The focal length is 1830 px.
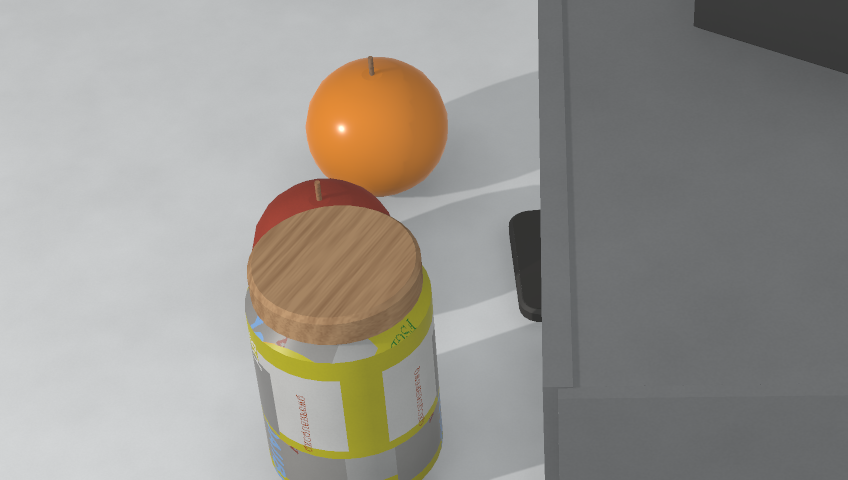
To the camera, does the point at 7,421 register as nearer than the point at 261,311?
No

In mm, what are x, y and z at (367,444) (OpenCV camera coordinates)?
(-23, 83, 746)

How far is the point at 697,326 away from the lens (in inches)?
18.16

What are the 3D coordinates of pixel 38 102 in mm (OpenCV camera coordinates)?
(-212, -75, 1005)

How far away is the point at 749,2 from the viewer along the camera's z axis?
538mm

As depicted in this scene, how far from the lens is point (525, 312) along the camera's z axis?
0.852 metres

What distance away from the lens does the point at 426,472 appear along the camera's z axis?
780 mm

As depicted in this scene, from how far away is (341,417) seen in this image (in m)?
0.734

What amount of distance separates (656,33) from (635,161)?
61 mm

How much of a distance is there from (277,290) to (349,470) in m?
0.089

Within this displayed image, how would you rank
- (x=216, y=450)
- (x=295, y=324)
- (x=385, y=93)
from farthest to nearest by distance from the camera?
(x=385, y=93) > (x=216, y=450) > (x=295, y=324)

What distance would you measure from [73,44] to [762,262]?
0.647m

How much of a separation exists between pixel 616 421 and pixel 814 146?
0.112 meters

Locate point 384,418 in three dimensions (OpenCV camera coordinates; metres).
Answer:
(-0.016, 0.072, 0.740)

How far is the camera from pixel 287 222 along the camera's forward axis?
2.448 feet

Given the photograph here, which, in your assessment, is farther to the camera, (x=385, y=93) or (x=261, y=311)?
(x=385, y=93)

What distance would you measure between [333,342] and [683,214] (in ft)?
0.804

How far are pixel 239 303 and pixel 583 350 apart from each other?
1.436 ft

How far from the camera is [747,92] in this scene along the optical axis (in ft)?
1.742

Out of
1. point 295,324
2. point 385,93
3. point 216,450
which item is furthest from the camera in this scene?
point 385,93

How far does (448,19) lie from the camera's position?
40.95 inches

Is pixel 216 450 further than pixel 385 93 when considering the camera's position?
No

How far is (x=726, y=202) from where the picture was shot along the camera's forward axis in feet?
1.626
